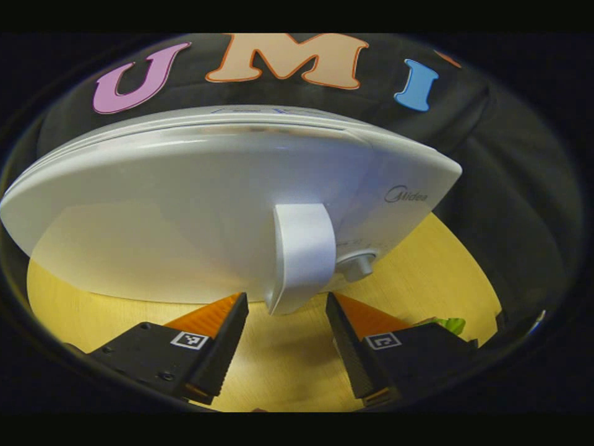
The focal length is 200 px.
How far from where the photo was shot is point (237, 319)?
0.113 m

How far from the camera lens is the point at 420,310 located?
26.7 cm

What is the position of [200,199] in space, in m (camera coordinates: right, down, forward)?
(-0.045, -0.013, 0.083)

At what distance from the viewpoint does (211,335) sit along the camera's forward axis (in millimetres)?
78

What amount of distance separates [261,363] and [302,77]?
1.978 feet

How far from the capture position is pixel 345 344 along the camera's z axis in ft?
0.273

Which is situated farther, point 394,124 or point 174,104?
point 394,124

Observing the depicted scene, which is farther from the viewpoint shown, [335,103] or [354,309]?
[335,103]

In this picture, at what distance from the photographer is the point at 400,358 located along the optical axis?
1.96 inches

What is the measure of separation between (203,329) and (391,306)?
29.8 centimetres

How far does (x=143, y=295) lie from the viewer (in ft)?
0.573

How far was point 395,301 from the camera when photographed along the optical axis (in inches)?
11.12

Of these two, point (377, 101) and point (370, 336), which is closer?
point (370, 336)

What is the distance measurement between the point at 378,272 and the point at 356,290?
63mm

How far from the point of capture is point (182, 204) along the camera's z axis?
8.3 cm

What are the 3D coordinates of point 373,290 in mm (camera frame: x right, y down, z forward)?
(130, 128, 297)

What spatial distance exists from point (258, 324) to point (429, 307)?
0.297 m
